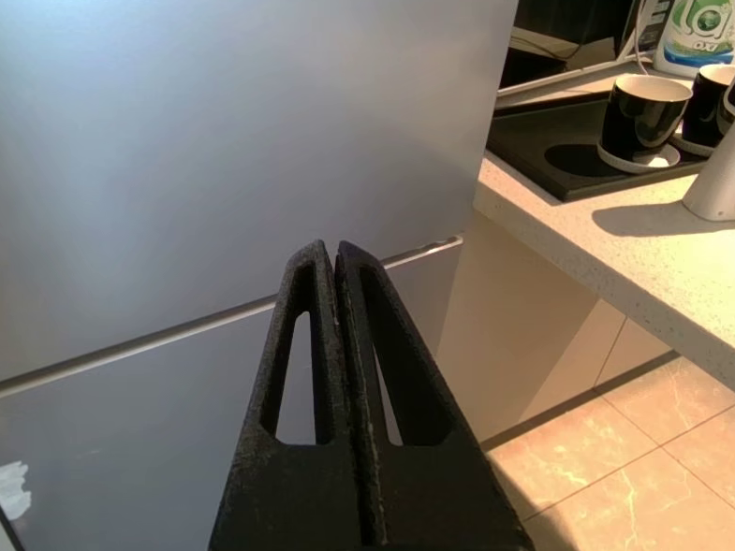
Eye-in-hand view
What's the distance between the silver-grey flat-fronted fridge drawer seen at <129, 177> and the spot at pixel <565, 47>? ~39.8 in
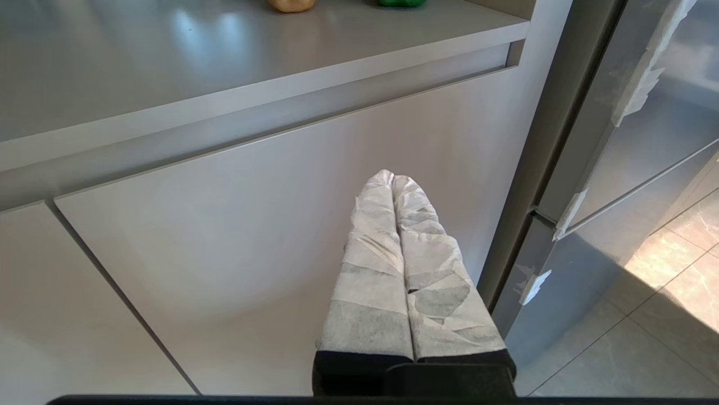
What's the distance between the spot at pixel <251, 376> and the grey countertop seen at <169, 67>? ~16.3 in
